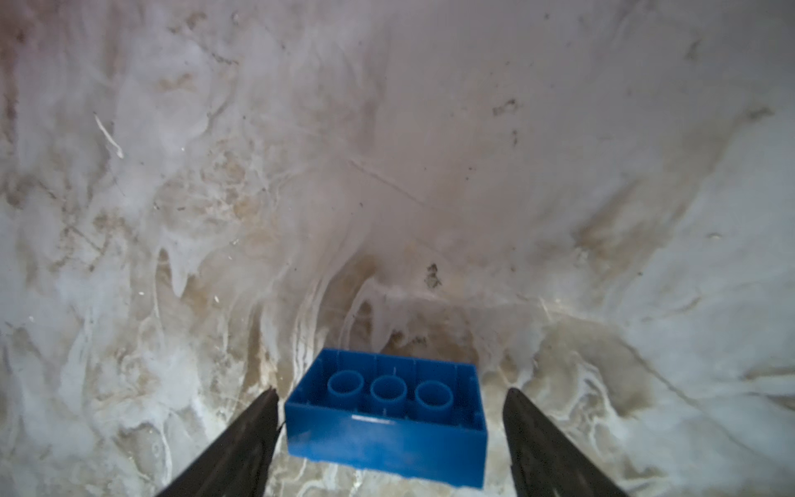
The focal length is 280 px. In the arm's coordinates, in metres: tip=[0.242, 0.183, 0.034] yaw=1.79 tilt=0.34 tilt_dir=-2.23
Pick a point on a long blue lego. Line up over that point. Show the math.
Long blue lego: pixel (387, 423)
Spot straight below the gripper: (388, 405)
Offset right in the image ≈ 0.002 m
Offset up in the image ≈ 0.003 m
Image right, in the arm's axes = (cos(yaw), sin(yaw)) = (cos(1.79), sin(1.79)) = (-0.217, 0.976)
Image up, in the arm's axes = (-sin(yaw), cos(yaw)) = (-0.976, -0.217)
Move = offset right × image right + offset up × image up = 0.002 × (-0.217, 0.976) + 0.003 × (-0.976, -0.217) = (-0.003, 0.001) m
New position = tip + move = (0.242, 0.183) + (-0.003, 0.001) = (0.239, 0.184) m
Distance to move = √((-0.003)² + 0.001²) = 0.003 m
Lined up to begin with (within 0.02 m)? 0.003 < 0.02, so yes
